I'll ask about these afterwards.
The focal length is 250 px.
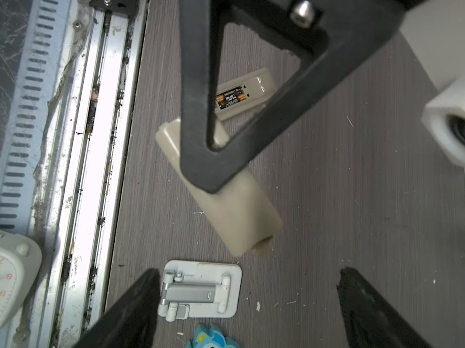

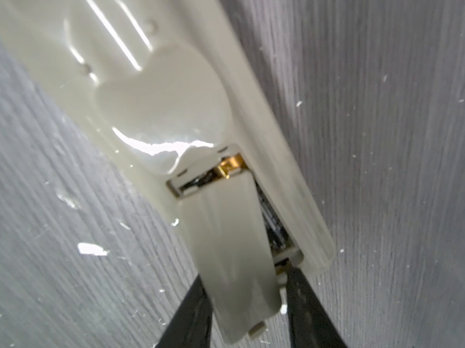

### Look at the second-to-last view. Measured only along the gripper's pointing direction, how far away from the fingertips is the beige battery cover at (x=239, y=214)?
10 millimetres.

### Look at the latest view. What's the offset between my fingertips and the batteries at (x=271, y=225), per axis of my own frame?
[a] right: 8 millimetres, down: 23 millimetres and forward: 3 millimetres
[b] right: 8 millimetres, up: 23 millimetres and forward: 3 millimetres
[b]

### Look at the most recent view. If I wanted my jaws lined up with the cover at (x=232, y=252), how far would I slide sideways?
Left: 5 millimetres.

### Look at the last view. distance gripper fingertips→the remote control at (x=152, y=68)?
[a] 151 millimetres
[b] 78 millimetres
[b]

